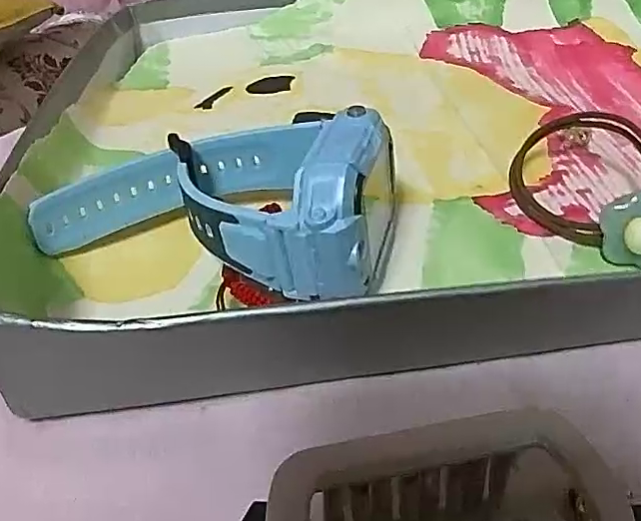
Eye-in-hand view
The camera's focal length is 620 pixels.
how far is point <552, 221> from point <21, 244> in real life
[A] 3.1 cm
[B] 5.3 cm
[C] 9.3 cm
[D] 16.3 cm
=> D
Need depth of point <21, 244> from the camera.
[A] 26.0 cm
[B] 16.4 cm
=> B
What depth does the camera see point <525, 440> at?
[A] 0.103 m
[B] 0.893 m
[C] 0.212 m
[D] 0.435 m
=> A
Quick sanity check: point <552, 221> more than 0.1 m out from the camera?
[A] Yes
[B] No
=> A
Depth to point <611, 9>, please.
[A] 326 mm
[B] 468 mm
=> A
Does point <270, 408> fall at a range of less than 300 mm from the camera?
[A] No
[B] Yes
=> B
